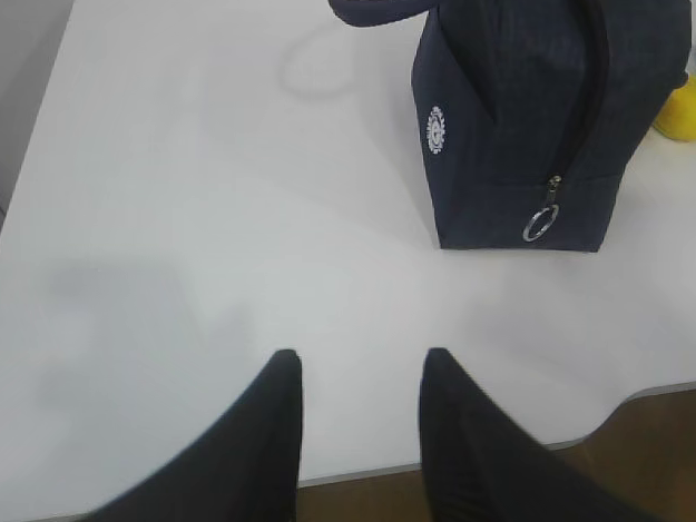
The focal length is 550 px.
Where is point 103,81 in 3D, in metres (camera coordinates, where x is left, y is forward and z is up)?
(0.254, 0.569, 0.186)

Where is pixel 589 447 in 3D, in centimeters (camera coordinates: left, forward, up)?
(-16.1, 37.2, -12.5)

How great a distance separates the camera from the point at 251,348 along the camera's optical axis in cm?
41.8

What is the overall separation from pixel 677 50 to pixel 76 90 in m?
0.535

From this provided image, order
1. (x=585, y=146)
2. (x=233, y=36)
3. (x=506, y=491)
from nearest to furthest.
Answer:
(x=506, y=491) → (x=585, y=146) → (x=233, y=36)

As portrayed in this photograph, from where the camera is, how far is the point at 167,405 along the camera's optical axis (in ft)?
1.311

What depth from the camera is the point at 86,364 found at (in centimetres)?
41.8

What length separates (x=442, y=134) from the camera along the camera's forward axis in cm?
43.5

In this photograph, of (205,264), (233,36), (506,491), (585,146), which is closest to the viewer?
(506,491)

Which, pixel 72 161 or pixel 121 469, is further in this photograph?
pixel 72 161

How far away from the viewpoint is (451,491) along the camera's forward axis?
92 mm

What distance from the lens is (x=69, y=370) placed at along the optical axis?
0.416 meters

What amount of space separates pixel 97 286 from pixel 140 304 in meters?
0.042

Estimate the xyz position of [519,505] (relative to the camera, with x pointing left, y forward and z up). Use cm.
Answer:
(-2.0, 6.6, -2.9)

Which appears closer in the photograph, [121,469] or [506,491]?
[506,491]

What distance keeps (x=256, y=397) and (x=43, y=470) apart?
14.35 inches

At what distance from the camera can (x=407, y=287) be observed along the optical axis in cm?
43.7

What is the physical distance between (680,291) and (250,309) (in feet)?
1.097

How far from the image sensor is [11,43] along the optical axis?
2.000 feet

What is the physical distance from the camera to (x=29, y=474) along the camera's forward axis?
381mm

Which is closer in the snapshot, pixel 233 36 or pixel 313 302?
pixel 313 302

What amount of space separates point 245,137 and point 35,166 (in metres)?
0.197

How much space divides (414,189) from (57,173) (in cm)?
33.1
